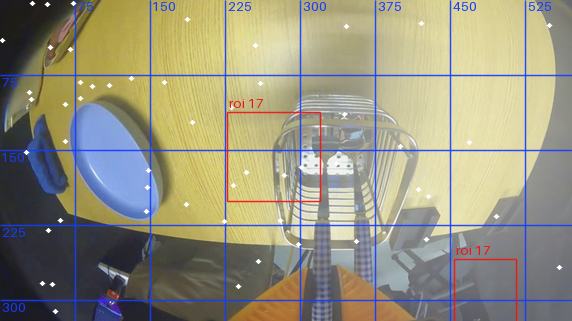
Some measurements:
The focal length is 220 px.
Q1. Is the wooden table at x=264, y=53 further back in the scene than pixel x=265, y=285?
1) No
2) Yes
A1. 1)

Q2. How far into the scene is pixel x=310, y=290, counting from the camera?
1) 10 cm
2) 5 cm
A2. 1)

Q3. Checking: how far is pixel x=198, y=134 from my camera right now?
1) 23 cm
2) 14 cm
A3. 1)

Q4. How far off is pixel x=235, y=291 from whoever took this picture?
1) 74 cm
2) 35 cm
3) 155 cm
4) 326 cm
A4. 2)

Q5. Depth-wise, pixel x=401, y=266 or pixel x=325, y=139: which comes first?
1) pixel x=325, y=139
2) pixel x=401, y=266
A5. 1)

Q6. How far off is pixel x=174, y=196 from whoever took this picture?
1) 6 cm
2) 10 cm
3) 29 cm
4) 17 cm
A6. 3)

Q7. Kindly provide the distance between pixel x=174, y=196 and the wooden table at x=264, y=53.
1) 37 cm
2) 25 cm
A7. 2)

